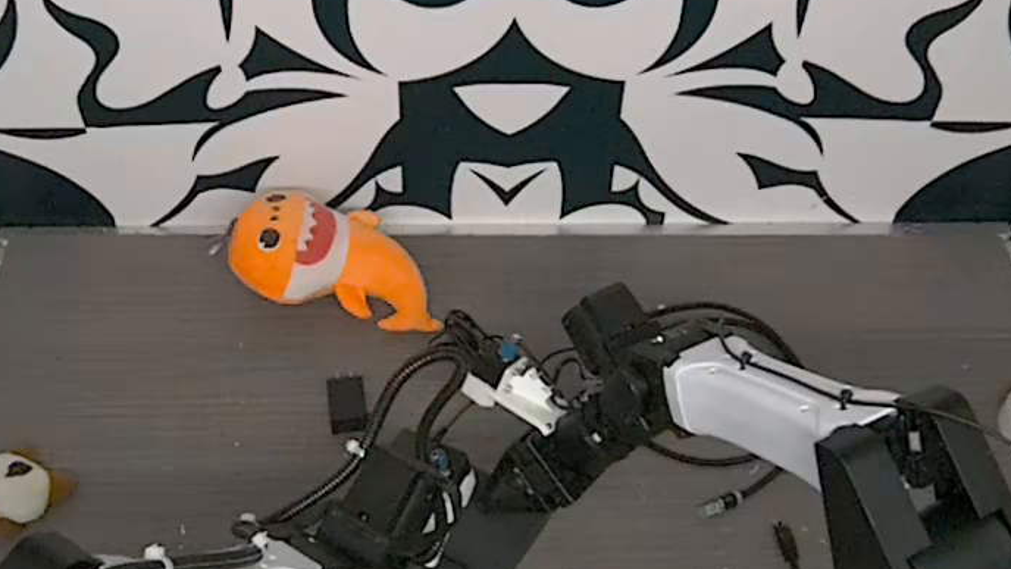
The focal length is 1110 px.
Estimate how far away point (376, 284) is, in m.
1.148
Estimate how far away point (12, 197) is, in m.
1.257
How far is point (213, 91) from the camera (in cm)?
115.1
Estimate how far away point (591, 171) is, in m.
1.241
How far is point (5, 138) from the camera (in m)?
1.188
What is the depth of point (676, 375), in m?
0.781
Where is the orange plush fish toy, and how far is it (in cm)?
(291, 247), 110.6 cm
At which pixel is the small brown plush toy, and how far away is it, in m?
(11, 488), 0.997 m
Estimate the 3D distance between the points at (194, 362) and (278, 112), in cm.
28.0
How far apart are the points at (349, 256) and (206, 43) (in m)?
0.252
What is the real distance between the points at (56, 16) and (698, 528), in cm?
78.2
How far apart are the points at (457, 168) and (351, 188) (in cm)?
12.1
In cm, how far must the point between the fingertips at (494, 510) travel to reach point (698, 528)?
18.6
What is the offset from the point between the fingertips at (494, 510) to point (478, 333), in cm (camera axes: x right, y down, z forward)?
-1.2, -16.3, 13.7
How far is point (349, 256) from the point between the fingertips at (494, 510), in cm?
30.4
